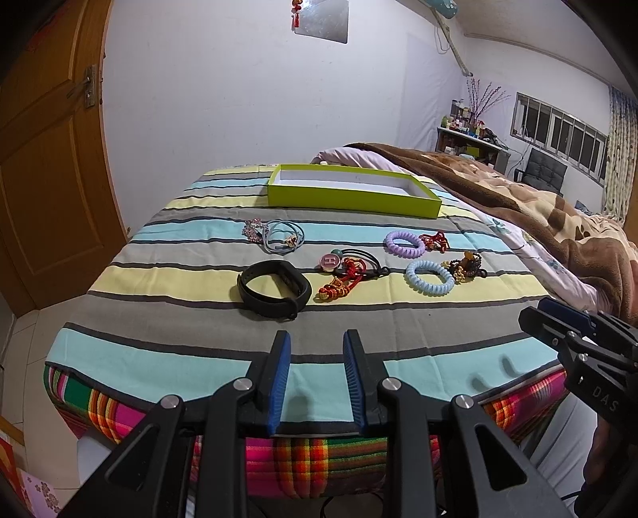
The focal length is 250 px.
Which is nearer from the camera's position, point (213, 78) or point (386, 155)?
point (386, 155)

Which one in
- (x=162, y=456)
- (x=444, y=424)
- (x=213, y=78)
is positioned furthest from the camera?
(x=213, y=78)

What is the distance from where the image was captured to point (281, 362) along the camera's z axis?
0.315 feet

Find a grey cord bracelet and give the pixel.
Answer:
[279,235]

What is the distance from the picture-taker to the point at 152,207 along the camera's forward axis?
43.71 inches

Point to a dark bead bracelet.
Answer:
(466,265)

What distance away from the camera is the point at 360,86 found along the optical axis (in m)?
1.324

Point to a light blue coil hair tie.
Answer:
[429, 278]

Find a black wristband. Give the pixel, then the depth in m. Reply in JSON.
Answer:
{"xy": [274, 289], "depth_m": 0.214}

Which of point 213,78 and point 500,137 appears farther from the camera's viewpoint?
point 500,137

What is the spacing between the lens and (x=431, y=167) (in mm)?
728

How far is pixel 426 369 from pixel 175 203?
1.409 ft

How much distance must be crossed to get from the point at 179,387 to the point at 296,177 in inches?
16.96

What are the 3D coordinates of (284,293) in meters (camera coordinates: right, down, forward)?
(-0.026, 0.017, 0.211)

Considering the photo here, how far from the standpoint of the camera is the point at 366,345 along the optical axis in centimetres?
17.0

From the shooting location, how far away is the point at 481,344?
169 mm

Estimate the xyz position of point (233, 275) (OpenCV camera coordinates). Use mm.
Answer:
(-78, 2, 227)

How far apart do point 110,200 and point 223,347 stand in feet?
3.254

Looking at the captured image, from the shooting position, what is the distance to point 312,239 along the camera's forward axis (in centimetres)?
28.6

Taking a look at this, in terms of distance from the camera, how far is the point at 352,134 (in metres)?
1.536

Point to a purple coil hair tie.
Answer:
[404,242]

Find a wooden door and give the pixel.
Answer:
(48, 159)

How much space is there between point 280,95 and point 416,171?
96.1 centimetres
